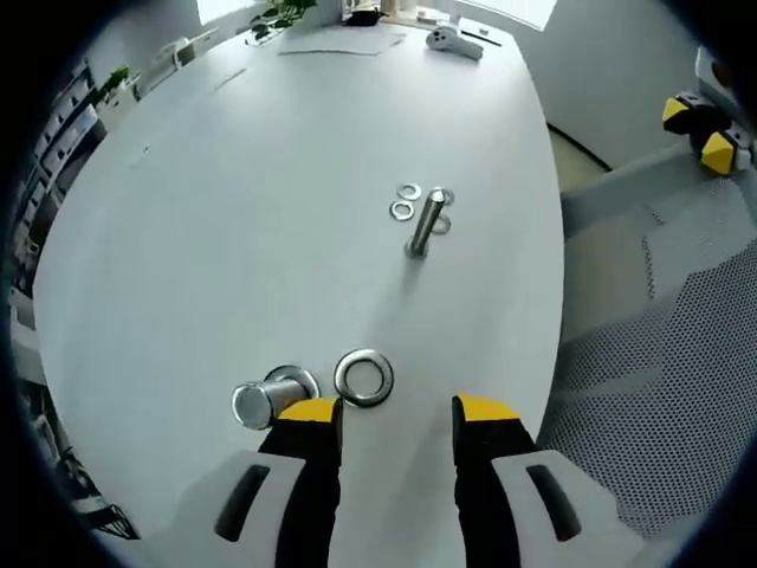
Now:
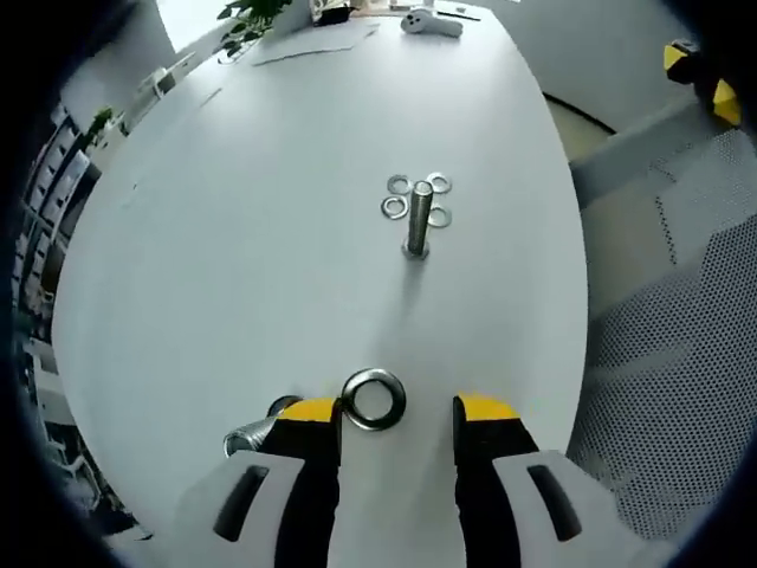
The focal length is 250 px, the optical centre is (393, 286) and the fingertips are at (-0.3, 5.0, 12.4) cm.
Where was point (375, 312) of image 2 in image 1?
[374, 300]
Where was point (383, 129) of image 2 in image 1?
[399, 138]
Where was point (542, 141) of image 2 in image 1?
[539, 169]
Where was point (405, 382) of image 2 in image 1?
[394, 365]
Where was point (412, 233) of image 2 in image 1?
[417, 235]
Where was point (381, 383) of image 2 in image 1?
[372, 364]
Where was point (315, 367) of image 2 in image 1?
[312, 345]
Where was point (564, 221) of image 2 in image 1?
[550, 244]
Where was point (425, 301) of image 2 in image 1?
[421, 296]
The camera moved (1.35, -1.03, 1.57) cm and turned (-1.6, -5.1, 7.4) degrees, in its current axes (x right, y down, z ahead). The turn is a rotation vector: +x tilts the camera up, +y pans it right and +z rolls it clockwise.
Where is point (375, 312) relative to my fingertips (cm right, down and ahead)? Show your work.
Match in image 1: (374, 300)
Lens distortion: small
Corrected for the turn = (374, 300) rotated by (1.6, 5.1, -7.4) degrees = (398, 294)
Parallax in x = 398 - 375 = 23 px
Pixels from centre = 398 - 393 = 5 px
Depth = (focal length * move right - pixels from centre * move ahead) / parallax = (250 * 1.35 - 5 * 1.57) / 23 = (337.5 - 7.85) / 23 = 329.65 / 23 = 14.3 cm
Right of the camera = (x - centre x) * depth / focal length = (375 - 393) * 14.3 / 250 = -1.0 cm
Down from the camera = (y - centre y) * depth / focal length = (312 - 286) * 14.3 / 250 = 1.5 cm
From the fingertips = (right, down, depth) - fingertips = (-1.0, 1.5, 14.3) - (-0.3, 5.0, 12.4) = (-0.7, -3.5, 1.9) cm
Would closing now pinch that exact spot? no
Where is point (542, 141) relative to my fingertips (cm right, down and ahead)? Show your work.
Match in image 1: (539, 169)
Lens distortion: too large to triangulate
Depth: about 19.4 cm
Right of the camera: about 15.6 cm
Down from the camera: about -15.2 cm
From the fingertips = (right, down, depth) - fingertips = (15.6, -15.2, 19.4) - (-0.3, 5.0, 12.4) = (15.9, -20.2, 7.0) cm
Would closing now pinch that exact spot? no
